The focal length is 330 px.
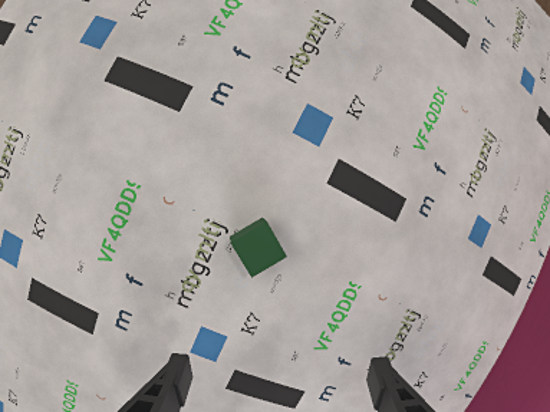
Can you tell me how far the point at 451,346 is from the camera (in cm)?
30.1

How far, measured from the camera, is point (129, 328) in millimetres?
250

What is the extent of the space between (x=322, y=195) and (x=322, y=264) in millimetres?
58

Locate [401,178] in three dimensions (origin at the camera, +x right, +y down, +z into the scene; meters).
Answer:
(0.113, -0.026, 0.277)

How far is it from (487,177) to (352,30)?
20.1 cm

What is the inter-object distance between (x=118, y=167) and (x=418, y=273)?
0.284 metres

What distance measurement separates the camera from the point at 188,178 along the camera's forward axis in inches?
9.87

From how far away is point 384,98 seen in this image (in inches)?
10.63

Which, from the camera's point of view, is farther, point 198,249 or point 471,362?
point 471,362

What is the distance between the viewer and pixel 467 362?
0.308 meters

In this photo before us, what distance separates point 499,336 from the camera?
31.3cm

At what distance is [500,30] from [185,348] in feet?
1.590

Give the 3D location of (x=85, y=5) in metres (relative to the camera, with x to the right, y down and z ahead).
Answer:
(-0.171, -0.188, 0.225)

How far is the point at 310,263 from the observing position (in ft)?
0.885

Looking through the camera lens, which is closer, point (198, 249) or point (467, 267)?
point (198, 249)

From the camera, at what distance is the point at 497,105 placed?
11.42 inches
